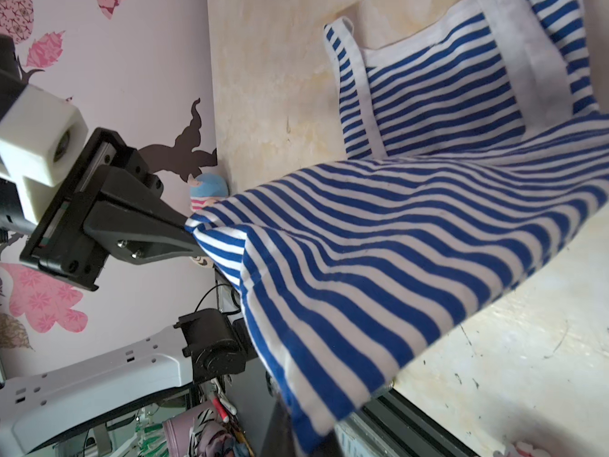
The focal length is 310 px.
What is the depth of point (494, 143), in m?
0.20
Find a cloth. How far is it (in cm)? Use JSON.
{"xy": [465, 89], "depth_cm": 21.6}
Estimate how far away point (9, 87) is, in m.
0.14
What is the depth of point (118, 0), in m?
0.58
